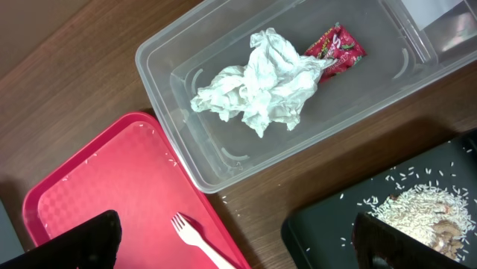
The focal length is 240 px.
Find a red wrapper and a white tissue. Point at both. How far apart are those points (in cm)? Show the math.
Red wrapper: at (337, 45), depth ~ 30.6 cm
White tissue: at (265, 88), depth ~ 30.4 cm
Offset across the image ~ 10.7 cm
Depth offset = 30.6 - 30.4 = 0.2 cm
Distance = sqrt(offset across the image**2 + depth offset**2) = sqrt(10.7**2 + 0.2**2) = 10.7 cm
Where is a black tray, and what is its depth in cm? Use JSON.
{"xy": [315, 228], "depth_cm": 32.4}
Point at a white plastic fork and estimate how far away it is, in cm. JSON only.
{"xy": [188, 232], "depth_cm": 35.5}
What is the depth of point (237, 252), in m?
0.34
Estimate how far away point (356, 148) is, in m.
0.32
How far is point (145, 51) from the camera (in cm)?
27.0
